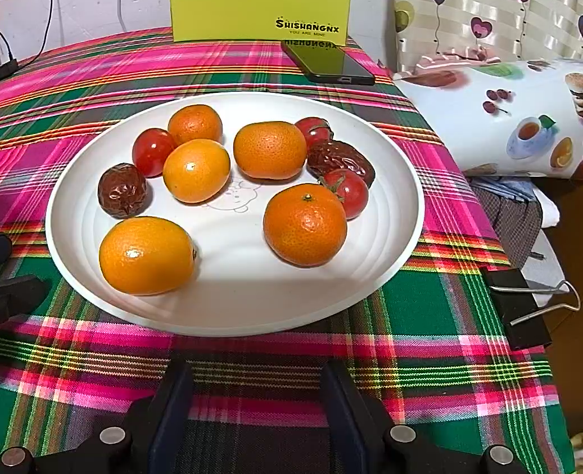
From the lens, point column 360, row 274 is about 15.1 cm away.
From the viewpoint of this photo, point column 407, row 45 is 60.3 cm away.
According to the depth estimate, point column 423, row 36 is 58.6 cm from the camera.
